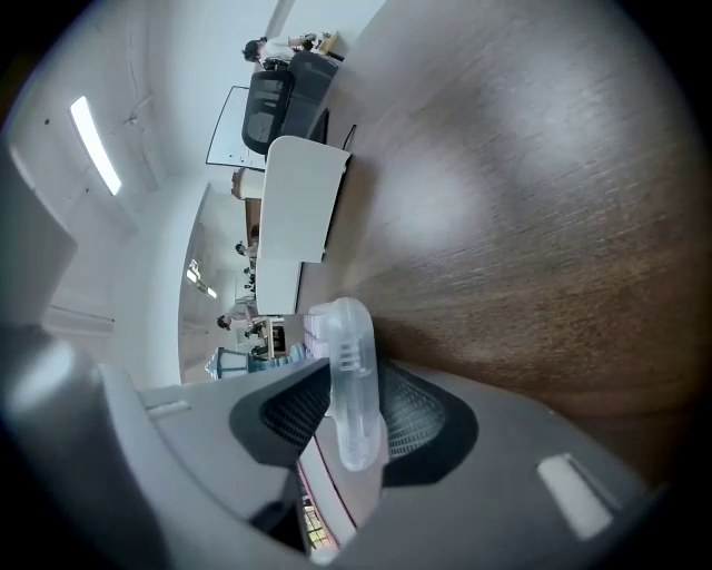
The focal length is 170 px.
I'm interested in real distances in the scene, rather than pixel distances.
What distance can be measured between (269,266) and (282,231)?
14.4 centimetres

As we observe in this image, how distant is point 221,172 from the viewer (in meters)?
2.282

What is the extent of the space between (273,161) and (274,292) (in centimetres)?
24.8

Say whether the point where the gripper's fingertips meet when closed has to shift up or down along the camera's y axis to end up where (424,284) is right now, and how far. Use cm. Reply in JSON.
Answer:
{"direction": "up", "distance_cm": 5.1}

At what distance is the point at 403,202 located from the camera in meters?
0.091

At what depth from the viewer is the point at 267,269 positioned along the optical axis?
28.7 cm

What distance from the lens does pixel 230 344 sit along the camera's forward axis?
455.7 centimetres

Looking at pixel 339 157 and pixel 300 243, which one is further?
pixel 300 243

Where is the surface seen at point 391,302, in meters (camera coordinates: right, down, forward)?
(0.021, 0.014, 0.100)

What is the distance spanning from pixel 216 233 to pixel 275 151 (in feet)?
18.441

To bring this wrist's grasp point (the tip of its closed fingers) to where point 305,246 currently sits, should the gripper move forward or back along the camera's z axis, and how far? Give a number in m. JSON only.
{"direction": "forward", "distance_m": 0.084}

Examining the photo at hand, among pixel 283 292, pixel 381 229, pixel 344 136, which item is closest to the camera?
pixel 381 229

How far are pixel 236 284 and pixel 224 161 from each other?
4.726 m

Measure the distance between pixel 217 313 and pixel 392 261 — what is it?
6.392 metres

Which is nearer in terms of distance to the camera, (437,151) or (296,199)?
(437,151)

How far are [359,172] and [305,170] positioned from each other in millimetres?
54

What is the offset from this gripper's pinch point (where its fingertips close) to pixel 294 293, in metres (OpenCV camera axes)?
(-0.123, -0.025, 0.229)

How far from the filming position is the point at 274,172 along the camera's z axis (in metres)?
0.132

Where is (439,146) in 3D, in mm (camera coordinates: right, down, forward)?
(42, -67, 66)

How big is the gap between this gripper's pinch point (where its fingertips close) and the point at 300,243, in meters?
0.137

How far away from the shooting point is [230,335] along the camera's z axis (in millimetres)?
4536

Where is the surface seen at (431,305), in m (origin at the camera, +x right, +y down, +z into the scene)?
(0.035, 0.012, 0.075)

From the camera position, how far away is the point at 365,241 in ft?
0.413

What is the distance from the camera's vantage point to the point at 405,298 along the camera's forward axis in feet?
0.294

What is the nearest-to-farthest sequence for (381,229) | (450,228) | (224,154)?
(450,228)
(381,229)
(224,154)

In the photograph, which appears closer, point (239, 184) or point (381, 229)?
point (381, 229)

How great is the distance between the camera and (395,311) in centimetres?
9.7
